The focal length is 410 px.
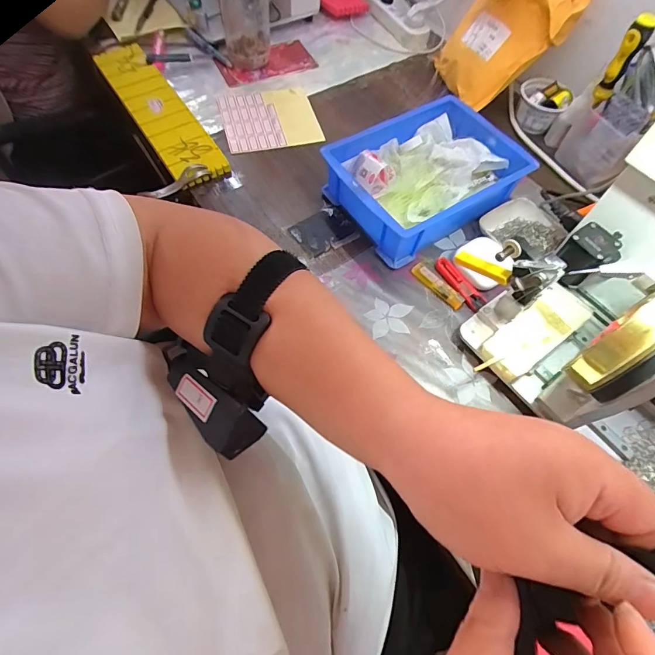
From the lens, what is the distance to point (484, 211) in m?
0.584

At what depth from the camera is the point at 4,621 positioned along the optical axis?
164mm

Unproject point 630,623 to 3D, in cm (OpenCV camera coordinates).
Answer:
(11.1, 10.9, 15.1)

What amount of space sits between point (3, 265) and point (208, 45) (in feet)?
2.630

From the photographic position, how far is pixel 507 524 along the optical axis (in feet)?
0.524

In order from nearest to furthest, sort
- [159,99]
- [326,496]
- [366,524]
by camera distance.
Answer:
1. [326,496]
2. [366,524]
3. [159,99]

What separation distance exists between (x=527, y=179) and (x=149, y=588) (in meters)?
0.731

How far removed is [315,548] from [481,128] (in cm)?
60.7

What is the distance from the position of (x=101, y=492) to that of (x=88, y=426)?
3.4cm

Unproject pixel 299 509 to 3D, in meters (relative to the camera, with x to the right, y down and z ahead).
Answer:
(-0.020, 0.128, 0.289)

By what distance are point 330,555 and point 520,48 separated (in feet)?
2.507

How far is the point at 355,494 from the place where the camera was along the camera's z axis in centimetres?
35.9

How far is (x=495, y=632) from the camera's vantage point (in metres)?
0.167

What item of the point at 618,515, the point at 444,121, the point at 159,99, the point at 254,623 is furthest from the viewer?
the point at 159,99

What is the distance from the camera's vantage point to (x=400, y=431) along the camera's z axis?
18.4 centimetres

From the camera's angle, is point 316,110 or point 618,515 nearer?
point 618,515

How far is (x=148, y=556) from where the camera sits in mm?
216

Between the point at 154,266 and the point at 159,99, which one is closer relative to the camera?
the point at 154,266

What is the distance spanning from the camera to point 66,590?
7.29 inches

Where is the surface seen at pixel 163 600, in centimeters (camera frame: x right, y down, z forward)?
(-8.4, 14.0, 21.0)

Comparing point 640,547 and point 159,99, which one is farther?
point 159,99

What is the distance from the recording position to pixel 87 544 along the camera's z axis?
0.650 ft

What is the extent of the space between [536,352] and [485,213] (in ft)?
0.736
